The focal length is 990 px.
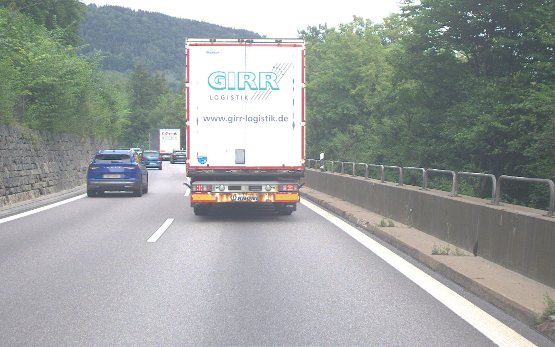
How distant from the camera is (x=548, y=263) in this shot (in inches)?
424

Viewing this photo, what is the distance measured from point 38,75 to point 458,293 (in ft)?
84.2

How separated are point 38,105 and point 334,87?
127ft

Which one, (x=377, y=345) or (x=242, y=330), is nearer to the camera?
(x=377, y=345)

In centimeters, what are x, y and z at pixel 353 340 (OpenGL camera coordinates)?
(64, -140, -816)

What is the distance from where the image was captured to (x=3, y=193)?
25412 millimetres

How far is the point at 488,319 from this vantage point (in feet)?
30.4

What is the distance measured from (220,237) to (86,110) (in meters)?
29.4

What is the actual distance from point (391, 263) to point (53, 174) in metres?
21.5

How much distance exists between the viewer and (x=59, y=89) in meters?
36.0

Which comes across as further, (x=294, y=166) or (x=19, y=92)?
(x=19, y=92)

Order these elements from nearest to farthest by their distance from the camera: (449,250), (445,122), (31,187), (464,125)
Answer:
(449,250) → (31,187) → (464,125) → (445,122)

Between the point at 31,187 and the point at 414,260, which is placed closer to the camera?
the point at 414,260

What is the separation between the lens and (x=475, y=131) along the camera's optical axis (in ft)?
105

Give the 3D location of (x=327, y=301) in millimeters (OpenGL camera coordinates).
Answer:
(547, -1373, -10402)

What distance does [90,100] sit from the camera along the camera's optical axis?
45.1 metres

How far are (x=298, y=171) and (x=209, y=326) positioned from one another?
11.9 metres

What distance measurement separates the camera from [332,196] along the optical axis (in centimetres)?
3209

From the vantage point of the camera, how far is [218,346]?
7844mm

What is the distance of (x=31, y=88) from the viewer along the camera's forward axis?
111 feet

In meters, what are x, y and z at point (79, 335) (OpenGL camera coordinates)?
(-1.64, -1.38, -8.30)

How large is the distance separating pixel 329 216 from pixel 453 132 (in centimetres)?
1641

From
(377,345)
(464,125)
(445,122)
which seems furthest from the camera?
(445,122)
